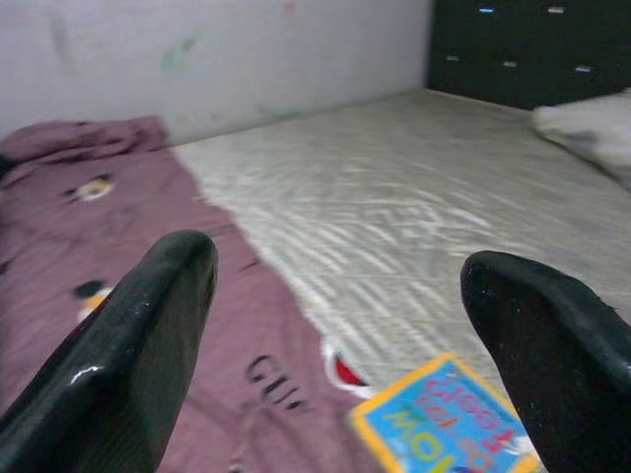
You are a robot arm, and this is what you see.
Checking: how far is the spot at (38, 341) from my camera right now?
Roughly 60.4 cm.
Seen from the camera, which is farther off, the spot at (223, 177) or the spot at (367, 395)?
The spot at (223, 177).
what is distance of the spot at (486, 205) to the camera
Roughly 91.2 cm.
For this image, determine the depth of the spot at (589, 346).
Roughly 6.1 cm.
